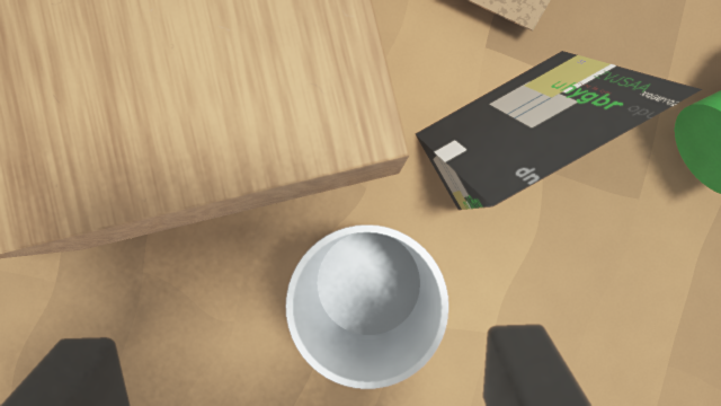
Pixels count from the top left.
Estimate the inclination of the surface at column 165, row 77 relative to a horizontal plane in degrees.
0

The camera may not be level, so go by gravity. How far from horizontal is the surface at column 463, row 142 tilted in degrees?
59

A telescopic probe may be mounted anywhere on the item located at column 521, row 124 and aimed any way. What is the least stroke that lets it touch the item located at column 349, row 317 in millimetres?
20

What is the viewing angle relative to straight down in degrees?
2

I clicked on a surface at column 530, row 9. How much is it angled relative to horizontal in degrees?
38

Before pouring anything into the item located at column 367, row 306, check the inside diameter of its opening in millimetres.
36

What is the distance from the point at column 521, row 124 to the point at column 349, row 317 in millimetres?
81

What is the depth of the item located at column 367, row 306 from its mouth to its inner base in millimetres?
44

